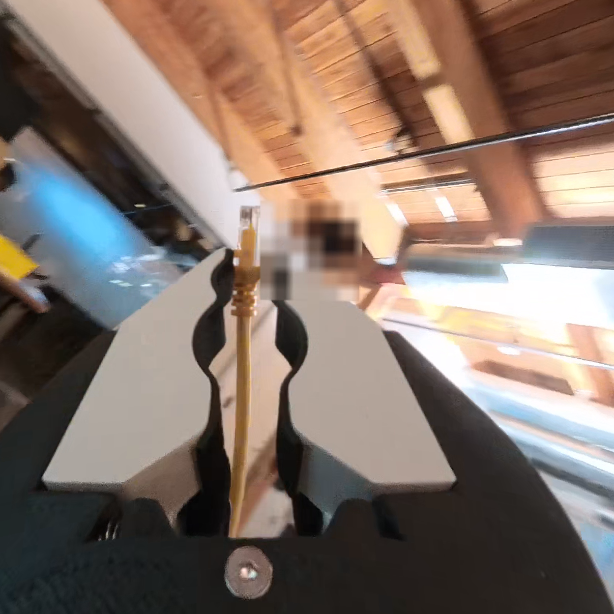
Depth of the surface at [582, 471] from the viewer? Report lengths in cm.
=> 476.7
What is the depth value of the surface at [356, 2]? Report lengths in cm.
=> 258.7
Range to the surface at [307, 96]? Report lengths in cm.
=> 323.3
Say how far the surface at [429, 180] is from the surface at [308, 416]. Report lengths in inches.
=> 147.0
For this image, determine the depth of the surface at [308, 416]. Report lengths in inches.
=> 3.0
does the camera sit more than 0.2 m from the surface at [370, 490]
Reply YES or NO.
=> NO
